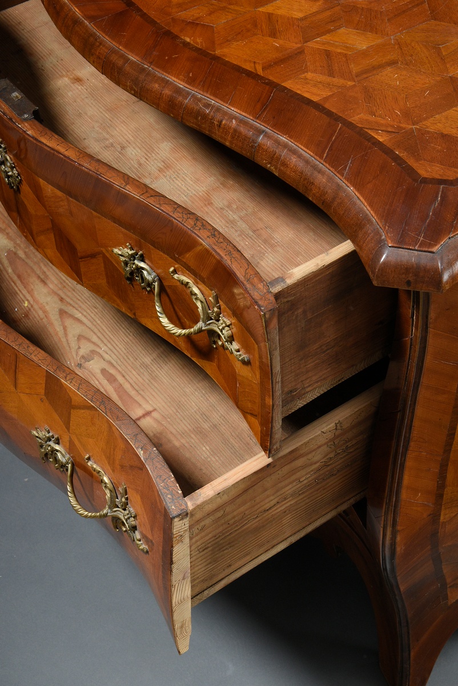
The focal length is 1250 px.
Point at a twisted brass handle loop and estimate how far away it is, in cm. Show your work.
Pixel: (197, 298)
Opposite edges: (113, 248), (248, 357)
Size in pixels = sqrt((248 - 113)^2 + (357 - 248)^2) = 174 px
Physical size ≈ 15.0 cm
Distance from the camera = focal length * physical size / size in pixels = 1250 * 15.0 / 174 = 107.8 cm
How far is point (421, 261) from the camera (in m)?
0.972
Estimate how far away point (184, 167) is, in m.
1.261
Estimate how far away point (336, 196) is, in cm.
103.1
